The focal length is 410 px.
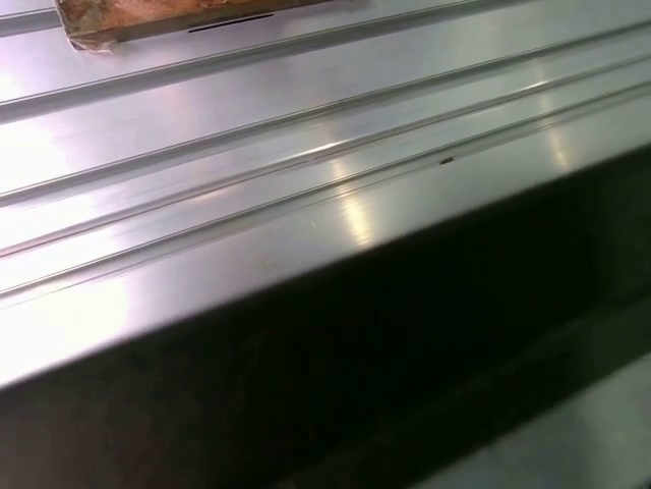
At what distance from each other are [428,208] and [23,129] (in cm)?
19.3

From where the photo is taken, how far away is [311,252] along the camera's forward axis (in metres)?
0.195

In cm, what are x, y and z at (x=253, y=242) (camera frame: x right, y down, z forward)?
(-3.3, -0.3, 19.1)

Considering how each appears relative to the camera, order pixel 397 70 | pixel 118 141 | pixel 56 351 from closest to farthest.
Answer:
pixel 56 351
pixel 118 141
pixel 397 70

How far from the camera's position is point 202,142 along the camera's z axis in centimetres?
19.4

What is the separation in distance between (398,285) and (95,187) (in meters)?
0.145

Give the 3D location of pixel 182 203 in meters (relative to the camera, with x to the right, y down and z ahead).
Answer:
(-0.066, -0.021, 0.188)

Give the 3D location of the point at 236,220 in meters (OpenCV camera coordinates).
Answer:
(-0.041, -0.013, 0.192)

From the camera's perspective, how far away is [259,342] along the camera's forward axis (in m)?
0.170

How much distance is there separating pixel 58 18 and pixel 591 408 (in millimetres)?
313

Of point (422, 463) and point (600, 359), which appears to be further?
point (600, 359)

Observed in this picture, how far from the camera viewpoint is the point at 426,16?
0.231m

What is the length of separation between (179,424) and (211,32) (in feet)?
0.601

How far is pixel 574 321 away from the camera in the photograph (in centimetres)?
20.3

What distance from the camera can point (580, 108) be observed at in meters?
0.242

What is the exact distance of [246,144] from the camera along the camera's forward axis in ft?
0.652

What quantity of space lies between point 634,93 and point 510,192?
121 millimetres

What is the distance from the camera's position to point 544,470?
183 millimetres

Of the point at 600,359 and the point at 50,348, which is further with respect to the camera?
the point at 600,359

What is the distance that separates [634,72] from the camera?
0.837 feet

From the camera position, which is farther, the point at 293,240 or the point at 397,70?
the point at 397,70

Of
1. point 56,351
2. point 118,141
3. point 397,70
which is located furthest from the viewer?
point 397,70

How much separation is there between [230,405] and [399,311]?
0.273 feet
